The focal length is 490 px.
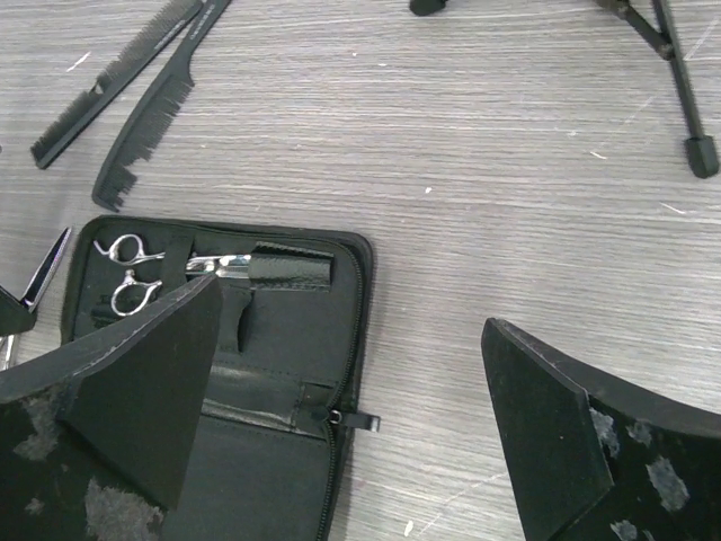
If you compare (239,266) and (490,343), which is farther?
(239,266)

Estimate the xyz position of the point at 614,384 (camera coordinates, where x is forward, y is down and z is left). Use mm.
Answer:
(92, 22, -48)

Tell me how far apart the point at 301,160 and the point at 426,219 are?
0.093 m

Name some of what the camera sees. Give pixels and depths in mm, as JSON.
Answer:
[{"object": "case", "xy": [292, 339], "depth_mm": 302}]

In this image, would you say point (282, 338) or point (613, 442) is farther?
point (282, 338)

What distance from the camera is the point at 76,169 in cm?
37.3

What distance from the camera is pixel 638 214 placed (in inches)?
10.27

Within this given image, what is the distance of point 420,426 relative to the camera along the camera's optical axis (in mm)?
276

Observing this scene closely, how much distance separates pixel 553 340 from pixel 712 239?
94 millimetres

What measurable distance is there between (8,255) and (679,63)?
18.74 inches

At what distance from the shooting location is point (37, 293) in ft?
1.175

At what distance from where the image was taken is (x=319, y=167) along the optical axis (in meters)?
0.317

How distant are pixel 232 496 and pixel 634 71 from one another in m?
0.341

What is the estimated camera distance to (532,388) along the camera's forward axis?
0.108 metres

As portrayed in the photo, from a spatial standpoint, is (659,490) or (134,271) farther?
(134,271)

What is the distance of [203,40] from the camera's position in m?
0.358

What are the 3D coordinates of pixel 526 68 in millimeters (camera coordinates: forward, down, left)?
(289, -120, -99)

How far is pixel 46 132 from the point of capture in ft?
1.269
